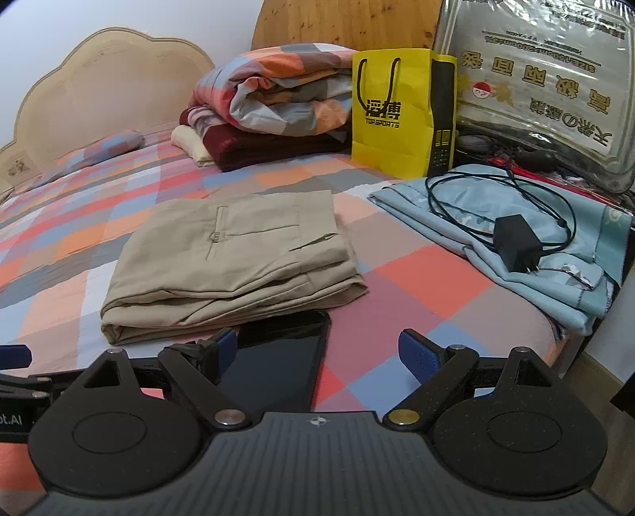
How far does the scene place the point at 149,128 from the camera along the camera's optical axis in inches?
55.39

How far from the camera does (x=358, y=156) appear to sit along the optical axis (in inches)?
24.29

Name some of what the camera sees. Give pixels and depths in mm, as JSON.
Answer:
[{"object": "black phone", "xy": [278, 357], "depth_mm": 187}, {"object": "yellow shopping bag", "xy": [391, 115], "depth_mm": 484}, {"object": "pants", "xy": [234, 262], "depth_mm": 233}]

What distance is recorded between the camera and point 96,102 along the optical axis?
1.128m

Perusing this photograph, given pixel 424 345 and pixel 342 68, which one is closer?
pixel 424 345

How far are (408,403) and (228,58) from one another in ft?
6.483

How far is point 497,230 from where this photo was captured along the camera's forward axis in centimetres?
27.0

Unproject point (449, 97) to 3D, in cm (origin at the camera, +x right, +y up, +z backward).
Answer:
(23.1, 29.4, -43.6)

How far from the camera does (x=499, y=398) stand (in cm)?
5.6

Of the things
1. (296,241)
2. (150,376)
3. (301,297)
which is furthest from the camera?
(296,241)

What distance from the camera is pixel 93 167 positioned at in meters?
0.972

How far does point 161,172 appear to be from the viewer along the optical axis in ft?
2.259

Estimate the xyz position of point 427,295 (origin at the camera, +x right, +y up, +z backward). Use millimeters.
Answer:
(93, -32, -247)

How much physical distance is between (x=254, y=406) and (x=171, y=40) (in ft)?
6.272

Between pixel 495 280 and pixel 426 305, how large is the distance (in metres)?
0.082

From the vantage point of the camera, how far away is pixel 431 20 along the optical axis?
1.616 feet

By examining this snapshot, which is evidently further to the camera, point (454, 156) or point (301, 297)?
point (454, 156)

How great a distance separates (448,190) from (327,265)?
28.3 centimetres
